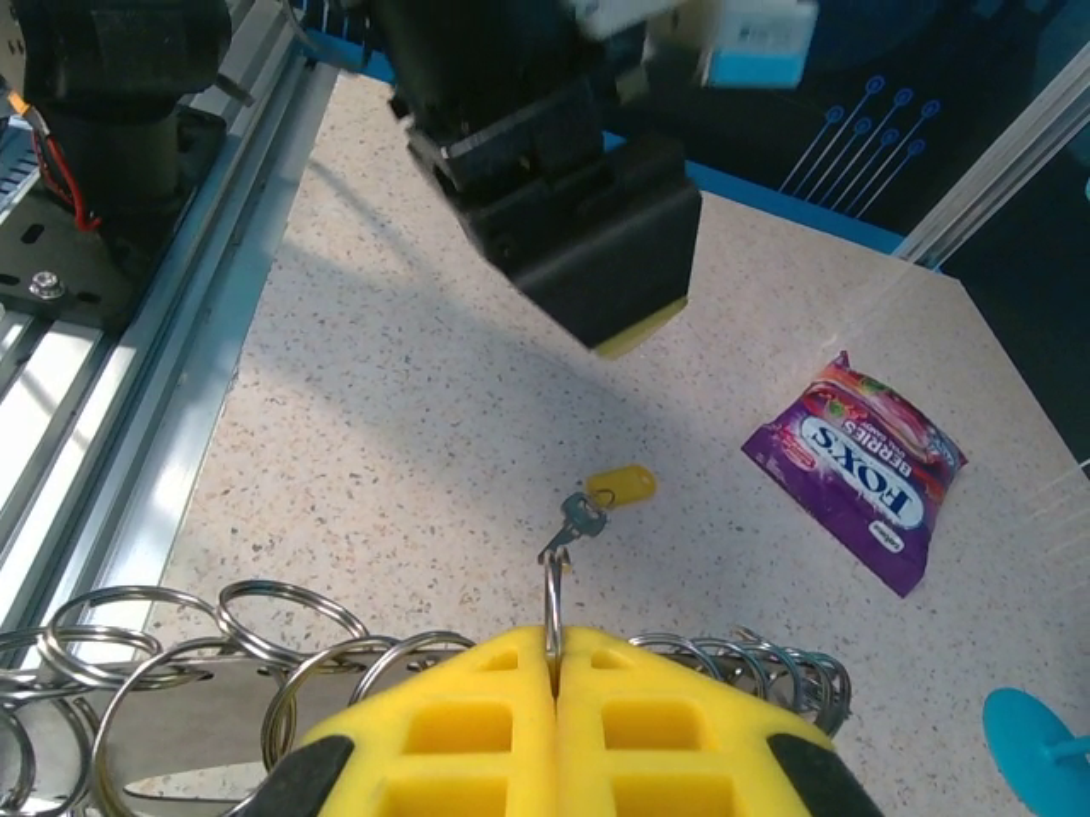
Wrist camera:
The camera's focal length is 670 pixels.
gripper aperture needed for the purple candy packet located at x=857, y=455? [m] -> roughly 0.119 meters
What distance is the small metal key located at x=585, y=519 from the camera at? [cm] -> It's about 36.4 centimeters away.
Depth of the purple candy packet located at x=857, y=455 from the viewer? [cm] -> Estimated at 44.7 centimeters.
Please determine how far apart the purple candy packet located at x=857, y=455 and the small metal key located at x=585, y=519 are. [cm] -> Estimated: 20.8 centimeters.
